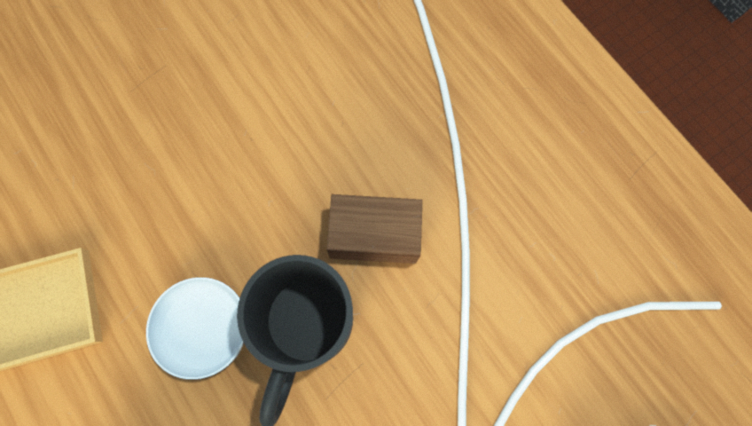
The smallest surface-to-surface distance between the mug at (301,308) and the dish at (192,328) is 9 mm.
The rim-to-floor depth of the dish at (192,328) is 15 mm.
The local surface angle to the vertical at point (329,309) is 90°.
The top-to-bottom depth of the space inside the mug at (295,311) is 81 mm.
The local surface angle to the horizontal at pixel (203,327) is 0°.
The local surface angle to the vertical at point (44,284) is 90°.
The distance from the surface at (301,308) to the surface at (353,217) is 84 mm.
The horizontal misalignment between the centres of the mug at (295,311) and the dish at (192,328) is 81 mm.
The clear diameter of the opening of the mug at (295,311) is 65 mm.
